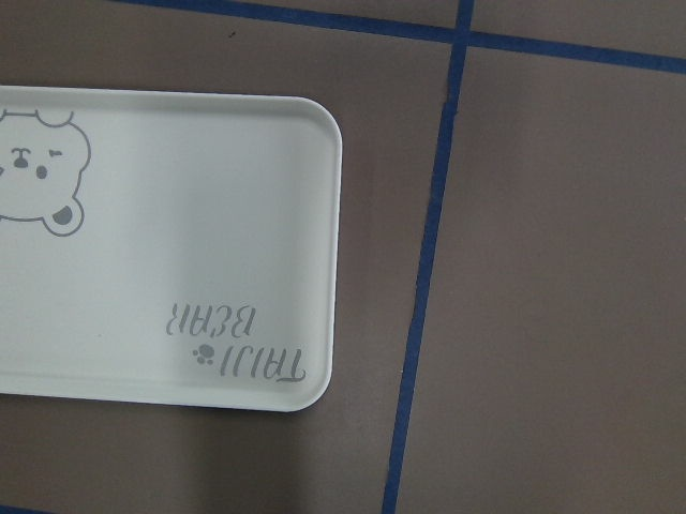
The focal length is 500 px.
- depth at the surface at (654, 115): 34.3 centimeters
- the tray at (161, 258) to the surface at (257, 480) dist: 18.2 centimeters
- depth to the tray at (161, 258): 36.2 centimeters
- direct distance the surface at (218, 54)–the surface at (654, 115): 30.8 centimeters
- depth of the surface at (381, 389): 36.5 centimeters
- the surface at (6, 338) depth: 37.0 centimeters
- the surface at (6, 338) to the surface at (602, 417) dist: 44.7 centimeters
